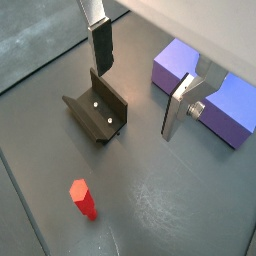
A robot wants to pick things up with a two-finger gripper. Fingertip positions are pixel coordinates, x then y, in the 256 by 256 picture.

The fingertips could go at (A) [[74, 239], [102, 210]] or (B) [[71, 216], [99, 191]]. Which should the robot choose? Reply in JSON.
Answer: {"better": "B", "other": "slips"}

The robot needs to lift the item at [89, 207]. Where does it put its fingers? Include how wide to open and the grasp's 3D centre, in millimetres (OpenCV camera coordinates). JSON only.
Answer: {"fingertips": [[70, 213], [96, 186]], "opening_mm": 43, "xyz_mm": [-57, 75, 217]}

